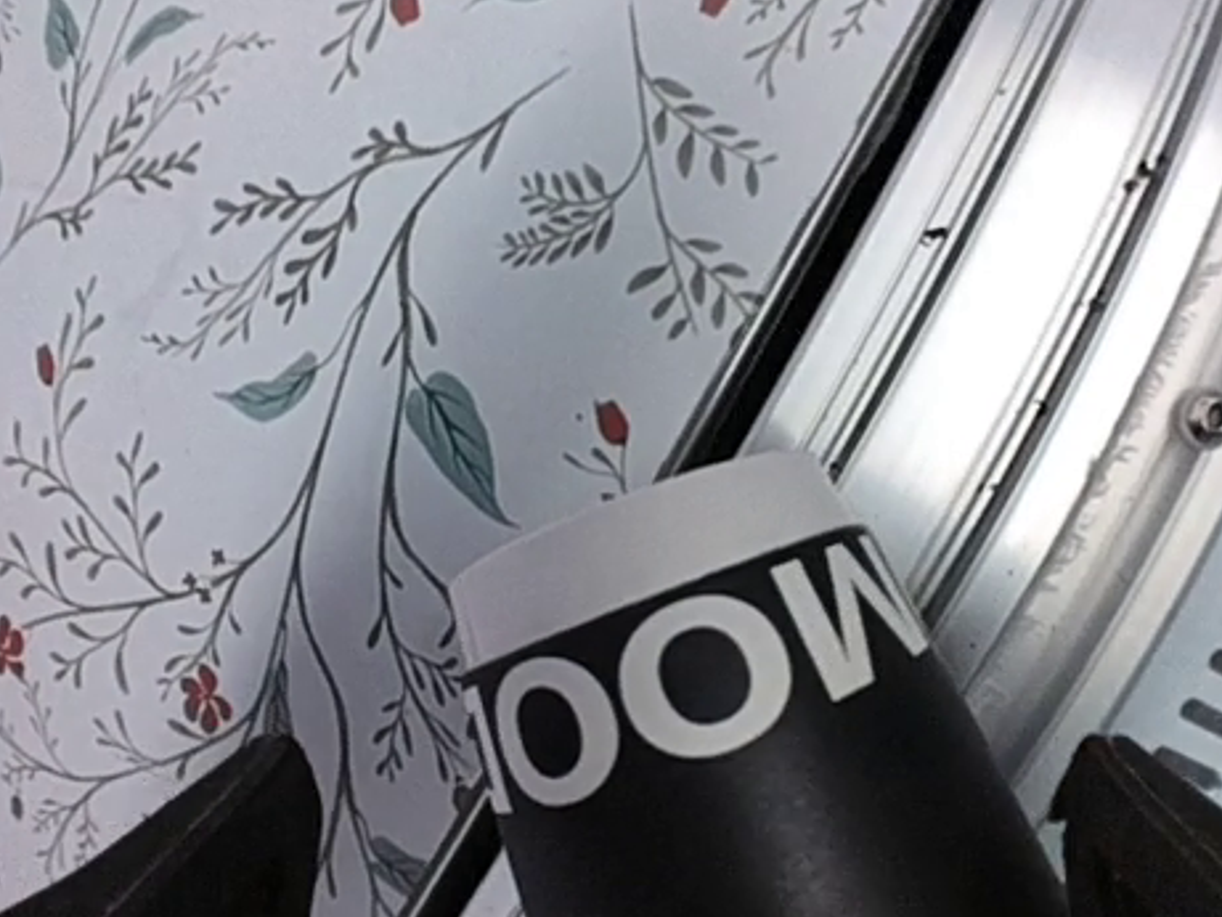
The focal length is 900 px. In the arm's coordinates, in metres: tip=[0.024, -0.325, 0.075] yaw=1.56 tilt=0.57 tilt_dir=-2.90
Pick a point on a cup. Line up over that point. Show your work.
Cup: pixel (751, 793)
Where the gripper would land: (689, 799)
Error right in the picture: about 0.008 m
Error up in the picture: about 0.002 m
Picture right, in the arm's axes = (cos(yaw), sin(yaw)) = (cos(1.56), sin(1.56)) = (0.011, 1.000)
Picture up, in the arm's axes = (-sin(yaw), cos(yaw)) = (-1.000, 0.011)
Move = error right * picture right + error up * picture up = 0.008 * (0.011, 1.000) + 0.002 * (-1.000, 0.011) = (-0.002, 0.008) m
Target = tip + move = (0.024, -0.325) + (-0.002, 0.008) = (0.022, -0.317) m
Distance to move = sqrt((-0.002)^2 + 0.008^2) = 0.008 m
Lined up already (within 0.02 m)? 0.008 < 0.02, so yes
